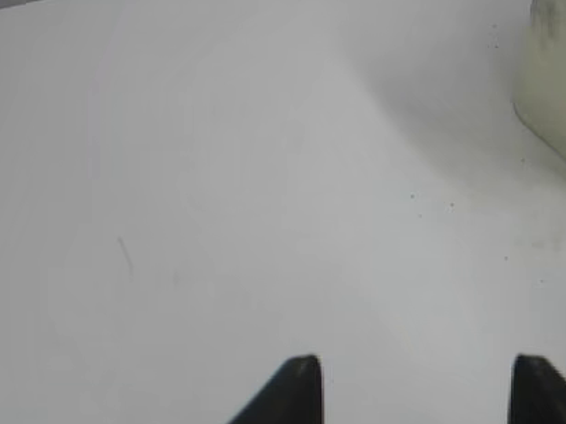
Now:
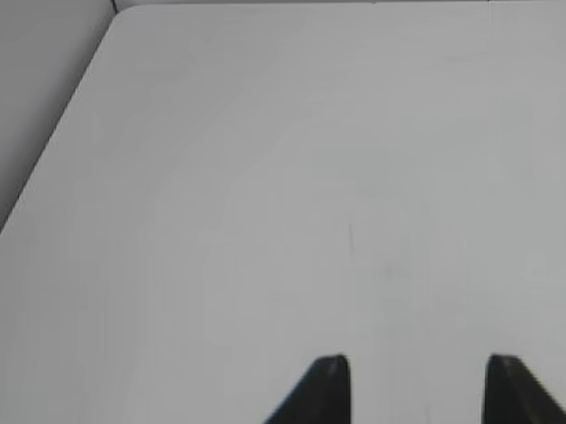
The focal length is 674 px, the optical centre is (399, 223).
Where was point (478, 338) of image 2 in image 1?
[291, 311]
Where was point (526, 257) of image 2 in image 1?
[317, 217]
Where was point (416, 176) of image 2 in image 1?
[184, 166]
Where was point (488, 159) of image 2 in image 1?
[254, 130]
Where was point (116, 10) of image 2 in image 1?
out of view
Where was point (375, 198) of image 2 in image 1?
[144, 201]
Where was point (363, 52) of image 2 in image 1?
[87, 48]
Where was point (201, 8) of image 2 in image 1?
out of view
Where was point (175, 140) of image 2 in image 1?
out of view
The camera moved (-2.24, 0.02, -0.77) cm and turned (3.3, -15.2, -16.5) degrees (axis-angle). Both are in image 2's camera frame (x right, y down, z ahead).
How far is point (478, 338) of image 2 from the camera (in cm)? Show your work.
Match in image 1: (291, 311)
Lens distortion: small
Corrected for the turn = (291, 311) rotated by (-3.3, 15.2, 16.5) degrees = (442, 341)
Disparity in x = 442 - 478 = -36 px
Pixels from centre = 442 - 399 = 43 px
Depth = (focal length * move right - pixels from centre * move ahead) / disparity = (674 * (-2.24) - 43 * (-0.77)) / (-36) = (-1509.76 - (-33.11)) / (-36) = -1476.65 / (-36) = 41.0 cm
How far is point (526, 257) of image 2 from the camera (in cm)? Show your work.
Match in image 1: (317, 217)
Lens distortion: small
Corrected for the turn = (317, 217) rotated by (-3.3, 15.2, 16.5) degrees = (494, 258)
Disparity in x = 494 - 526 = -32 px
Pixels from centre = 494 - 399 = 95 px
Depth = (focal length * move right - pixels from centre * move ahead) / disparity = (674 * (-2.24) - 95 * (-0.77)) / (-32) = (-1509.76 - (-73.15)) / (-32) = -1436.61 / (-32) = 44.9 cm
